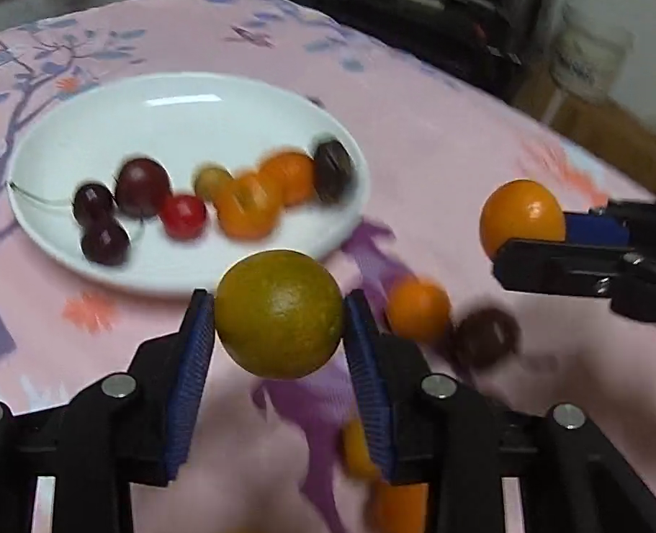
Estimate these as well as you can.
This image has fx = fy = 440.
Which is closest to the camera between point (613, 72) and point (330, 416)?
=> Point (330, 416) is nearer.
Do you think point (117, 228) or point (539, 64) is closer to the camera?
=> It's point (117, 228).
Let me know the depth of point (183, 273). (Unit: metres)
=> Roughly 0.249 m.
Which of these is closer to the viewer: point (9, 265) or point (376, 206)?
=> Point (9, 265) sits closer.
